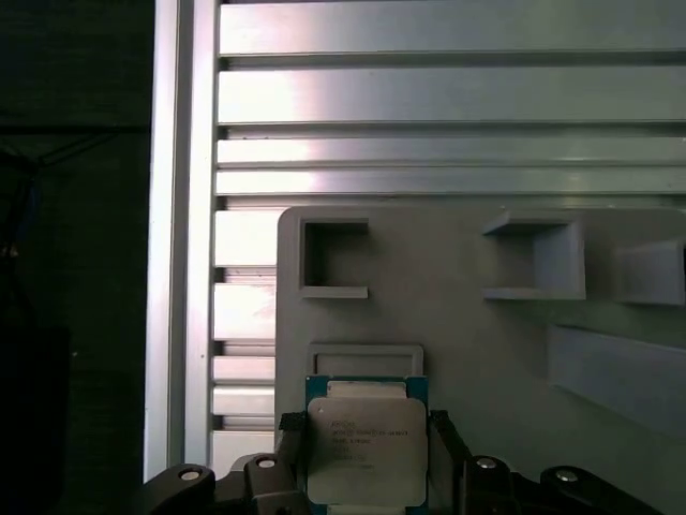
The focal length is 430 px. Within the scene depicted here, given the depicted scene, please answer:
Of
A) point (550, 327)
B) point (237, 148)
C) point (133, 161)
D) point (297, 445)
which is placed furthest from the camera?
point (133, 161)

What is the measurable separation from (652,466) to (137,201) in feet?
3.797

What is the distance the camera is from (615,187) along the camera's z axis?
0.229 meters

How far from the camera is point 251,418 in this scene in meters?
0.230

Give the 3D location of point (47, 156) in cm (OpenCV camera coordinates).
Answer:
(-70.1, -25.3, 100.6)

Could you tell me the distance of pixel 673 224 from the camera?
0.221 m

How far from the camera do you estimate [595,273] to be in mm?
220

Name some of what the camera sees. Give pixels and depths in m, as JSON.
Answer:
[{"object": "cpu", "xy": [367, 461], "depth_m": 0.148}]

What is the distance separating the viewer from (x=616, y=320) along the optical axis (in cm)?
21.9

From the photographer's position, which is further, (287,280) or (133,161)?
(133,161)

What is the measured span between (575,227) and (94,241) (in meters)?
1.182

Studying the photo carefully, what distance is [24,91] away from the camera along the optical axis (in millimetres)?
1143

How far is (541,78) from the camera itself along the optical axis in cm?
23.3

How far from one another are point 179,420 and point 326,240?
5.00 inches

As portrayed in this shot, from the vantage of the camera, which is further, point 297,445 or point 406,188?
point 406,188

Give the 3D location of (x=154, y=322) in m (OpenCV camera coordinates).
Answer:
(-0.102, 0.033, 0.233)

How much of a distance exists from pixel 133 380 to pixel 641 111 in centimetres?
114.9

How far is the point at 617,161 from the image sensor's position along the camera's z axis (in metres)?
0.230
